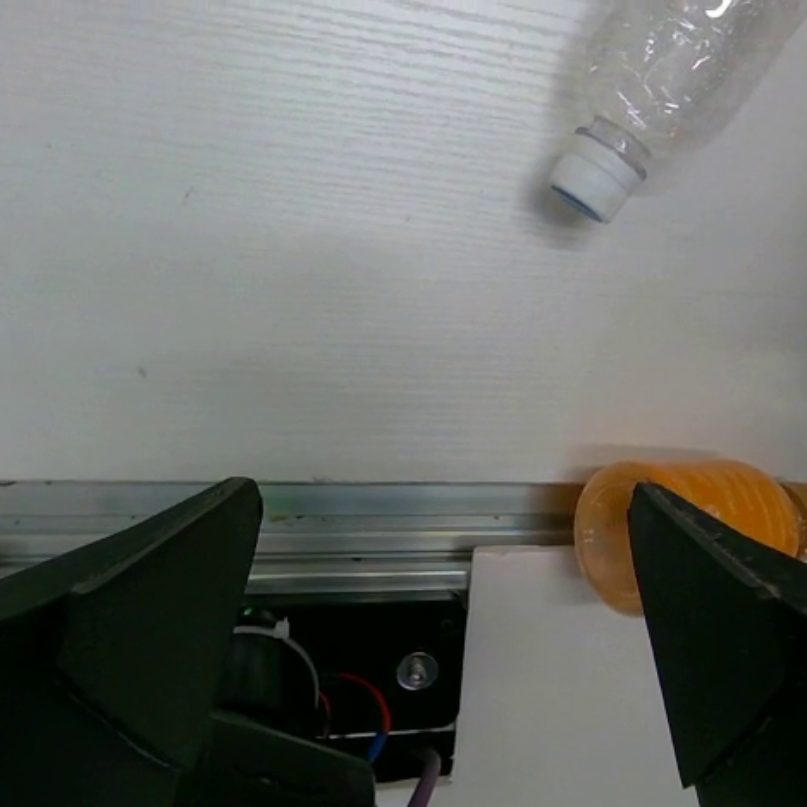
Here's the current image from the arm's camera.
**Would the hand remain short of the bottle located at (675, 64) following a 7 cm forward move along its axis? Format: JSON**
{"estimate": true}

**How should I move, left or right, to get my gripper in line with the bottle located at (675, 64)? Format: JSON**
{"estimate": "right"}

